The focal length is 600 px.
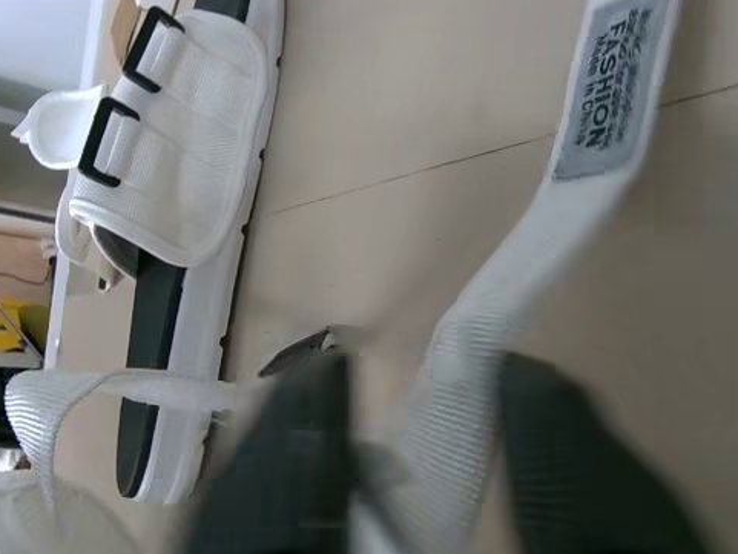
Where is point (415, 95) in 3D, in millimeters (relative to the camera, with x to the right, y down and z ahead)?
(14, -55, 188)

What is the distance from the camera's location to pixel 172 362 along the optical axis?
9.95 inches

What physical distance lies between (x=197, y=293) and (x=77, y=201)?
6.0 cm

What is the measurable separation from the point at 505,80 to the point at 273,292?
0.419ft

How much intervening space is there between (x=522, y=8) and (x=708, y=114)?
60mm

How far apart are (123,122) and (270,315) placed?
94 mm

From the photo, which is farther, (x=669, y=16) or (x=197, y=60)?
(x=197, y=60)

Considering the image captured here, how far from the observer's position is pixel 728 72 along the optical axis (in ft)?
0.373

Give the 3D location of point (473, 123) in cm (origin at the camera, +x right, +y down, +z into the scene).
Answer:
(2.8, -4.1, 16.5)

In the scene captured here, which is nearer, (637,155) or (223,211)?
(637,155)

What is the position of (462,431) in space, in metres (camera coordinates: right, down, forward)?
(0.014, 0.024, 0.090)

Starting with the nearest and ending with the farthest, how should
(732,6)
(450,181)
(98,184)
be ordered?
(732,6) → (450,181) → (98,184)

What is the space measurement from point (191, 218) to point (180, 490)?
11.8 cm

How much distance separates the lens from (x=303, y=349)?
0.707 feet

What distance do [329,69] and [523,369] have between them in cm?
17.9

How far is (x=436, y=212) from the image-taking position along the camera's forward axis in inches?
6.79

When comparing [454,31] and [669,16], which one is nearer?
[669,16]

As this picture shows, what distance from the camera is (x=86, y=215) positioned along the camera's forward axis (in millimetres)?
229

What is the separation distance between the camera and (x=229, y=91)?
0.857ft

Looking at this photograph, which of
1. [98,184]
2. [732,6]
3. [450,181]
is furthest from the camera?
[98,184]

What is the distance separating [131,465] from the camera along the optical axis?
264 mm

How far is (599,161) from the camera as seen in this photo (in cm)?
12.1

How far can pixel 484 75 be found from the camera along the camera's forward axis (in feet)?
0.537
